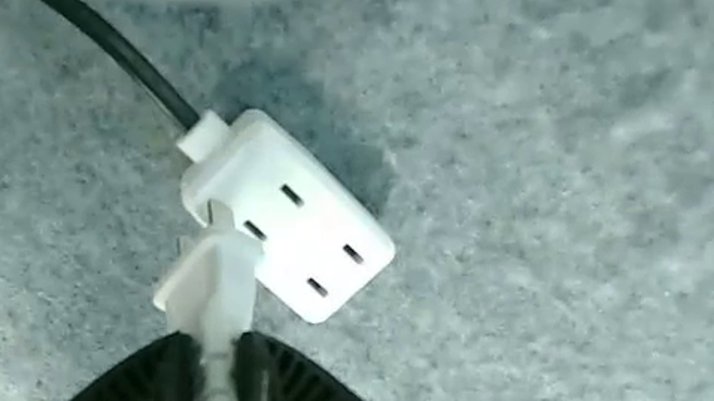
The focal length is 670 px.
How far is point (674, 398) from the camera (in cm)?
20.2
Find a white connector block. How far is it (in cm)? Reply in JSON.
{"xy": [327, 246], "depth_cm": 15.9}
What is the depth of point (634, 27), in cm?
15.3
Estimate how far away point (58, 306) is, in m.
0.191
